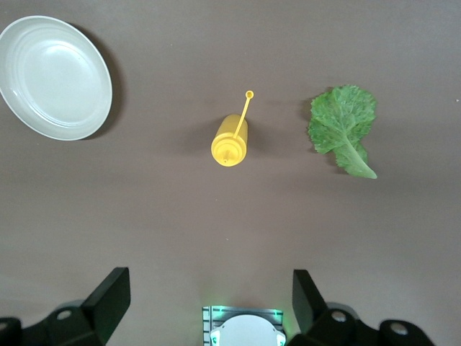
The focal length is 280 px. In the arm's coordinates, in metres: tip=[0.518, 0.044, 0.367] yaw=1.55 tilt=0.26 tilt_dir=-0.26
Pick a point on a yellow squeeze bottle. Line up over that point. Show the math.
Yellow squeeze bottle: at (229, 142)
Going straight down, the gripper lands at: (232, 161)
Error right in the image ≈ -0.004 m
Error up in the image ≈ 0.025 m
Image right, in the arm's axes = (cos(yaw), sin(yaw)) = (cos(1.55), sin(1.55)) = (0.021, 1.000)
Image up, in the arm's axes = (-sin(yaw), cos(yaw)) = (-1.000, 0.021)
Move = error right × image right + error up × image up = -0.004 × (0.021, 1.000) + 0.025 × (-1.000, 0.021) = (-0.025, -0.003) m
New position = tip + move = (0.518, 0.044) + (-0.025, -0.003) = (0.493, 0.041) m
Length of the move = √((-0.025)² + (-0.003)²) = 0.025 m
Lined up before moving (within 0.02 m)? 0.025 ≥ 0.02, so no
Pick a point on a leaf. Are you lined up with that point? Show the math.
Leaf: at (343, 111)
Going straight down, the gripper lands at: (232, 161)
Error right in the image ≈ 0.180 m
Error up in the image ≈ 0.045 m
Image right, in the arm's axes = (cos(yaw), sin(yaw)) = (cos(1.55), sin(1.55)) = (0.021, 1.000)
Image up, in the arm's axes = (-sin(yaw), cos(yaw)) = (-1.000, 0.021)
Move = error right × image right + error up × image up = 0.180 × (0.021, 1.000) + 0.045 × (-1.000, 0.021) = (-0.041, 0.181) m
New position = tip + move = (0.518, 0.044) + (-0.041, 0.181) = (0.477, 0.225) m
Length of the move = √((-0.041)² + 0.181²) = 0.186 m
Lined up (within 0.02 m)? 0.186 ≥ 0.02, so no
